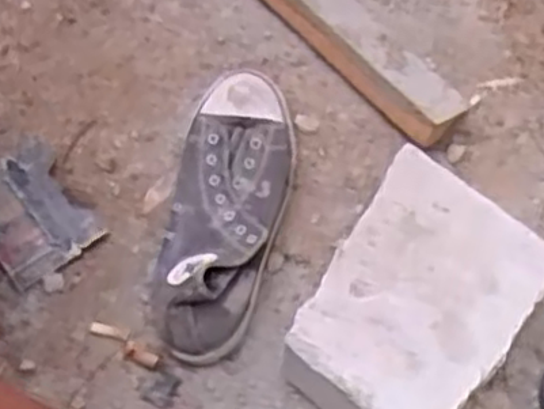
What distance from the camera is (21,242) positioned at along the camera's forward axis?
2.530ft

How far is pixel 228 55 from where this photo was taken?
2.876 feet

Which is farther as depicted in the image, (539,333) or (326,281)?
(539,333)

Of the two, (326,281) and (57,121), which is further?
(57,121)

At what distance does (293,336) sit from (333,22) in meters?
0.334

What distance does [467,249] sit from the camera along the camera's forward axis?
683 mm

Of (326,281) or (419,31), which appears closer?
(326,281)

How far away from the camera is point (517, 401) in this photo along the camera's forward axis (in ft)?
2.312

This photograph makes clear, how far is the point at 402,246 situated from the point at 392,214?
1.23 inches

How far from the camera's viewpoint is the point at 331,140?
32.64 inches

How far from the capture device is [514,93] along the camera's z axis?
0.864 m

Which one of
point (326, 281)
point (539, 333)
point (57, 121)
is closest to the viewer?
point (326, 281)

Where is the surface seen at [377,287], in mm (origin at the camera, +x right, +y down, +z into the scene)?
(81, 63, 664)

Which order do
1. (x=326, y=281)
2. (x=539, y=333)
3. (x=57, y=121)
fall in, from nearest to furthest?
(x=326, y=281), (x=539, y=333), (x=57, y=121)

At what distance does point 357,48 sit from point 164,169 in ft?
0.704

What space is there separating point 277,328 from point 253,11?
13.79 inches

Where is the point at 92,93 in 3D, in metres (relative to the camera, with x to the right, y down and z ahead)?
(-0.175, -0.109, 0.858)

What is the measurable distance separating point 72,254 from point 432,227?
0.312 metres

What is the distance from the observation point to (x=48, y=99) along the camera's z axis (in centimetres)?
85.4

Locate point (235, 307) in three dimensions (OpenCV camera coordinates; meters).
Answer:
(-0.029, 0.083, 0.711)

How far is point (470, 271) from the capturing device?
0.672m

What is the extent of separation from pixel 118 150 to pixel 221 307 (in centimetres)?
20.9

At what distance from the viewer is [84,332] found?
0.741 metres
